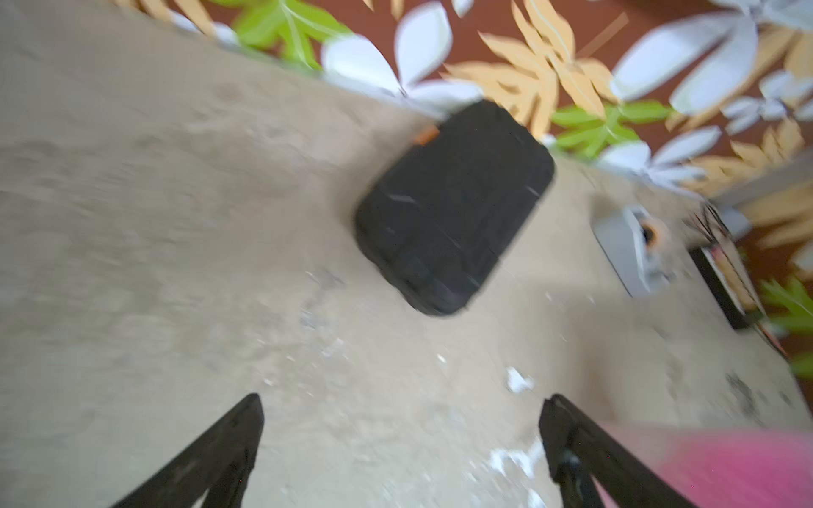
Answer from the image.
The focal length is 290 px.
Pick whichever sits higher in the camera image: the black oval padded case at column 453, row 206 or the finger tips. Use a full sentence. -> The black oval padded case at column 453, row 206 is higher in the camera image.
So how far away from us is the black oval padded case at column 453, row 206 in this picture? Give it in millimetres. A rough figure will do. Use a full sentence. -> Judging by eye, the black oval padded case at column 453, row 206 is 271 mm from the camera.
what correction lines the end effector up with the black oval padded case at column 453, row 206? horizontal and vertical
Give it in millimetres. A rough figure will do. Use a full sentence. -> To aim the arm at the black oval padded case at column 453, row 206, jog it 46 mm to the right and 1 mm up.
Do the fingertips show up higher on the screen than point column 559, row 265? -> No.
